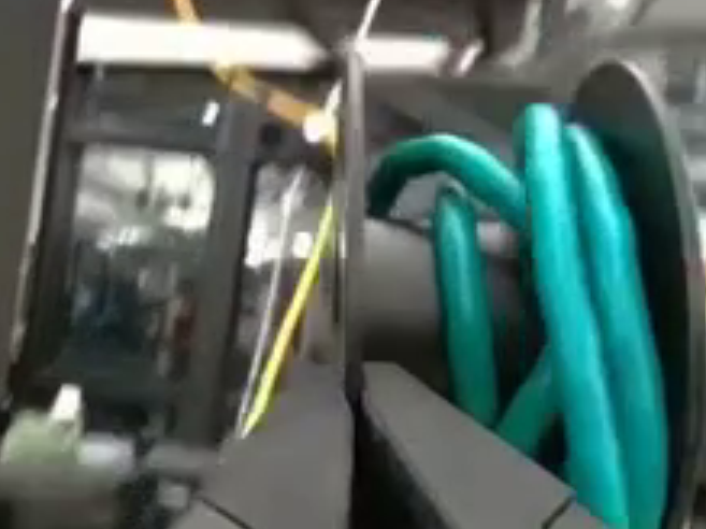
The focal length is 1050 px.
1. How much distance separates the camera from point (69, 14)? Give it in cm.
349.3
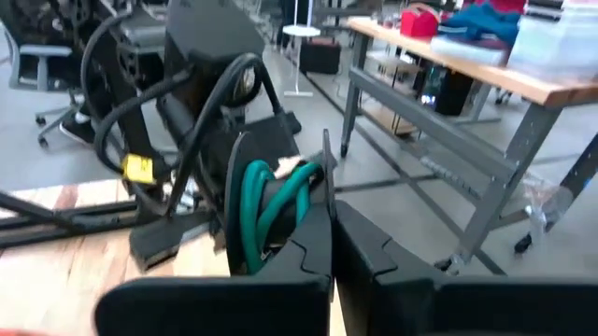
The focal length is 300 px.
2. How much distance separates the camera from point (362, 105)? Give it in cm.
219.1
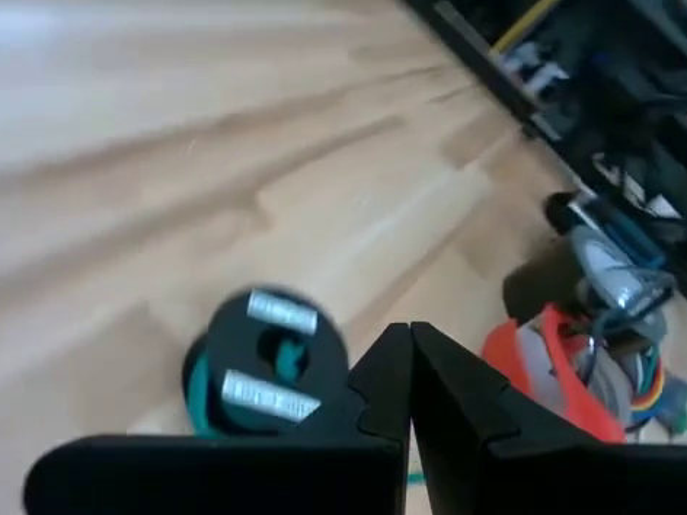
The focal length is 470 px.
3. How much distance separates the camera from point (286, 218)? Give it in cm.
30.6
